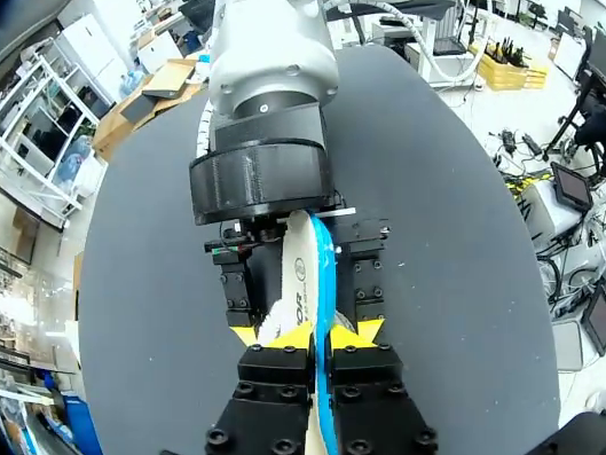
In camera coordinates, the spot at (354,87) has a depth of 31.5 cm.
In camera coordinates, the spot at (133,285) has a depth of 26.5 cm.
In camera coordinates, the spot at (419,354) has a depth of 16.5 cm.
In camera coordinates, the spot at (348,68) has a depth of 34.4 cm.
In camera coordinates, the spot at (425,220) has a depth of 21.1 cm.
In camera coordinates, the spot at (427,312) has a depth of 17.8 cm.
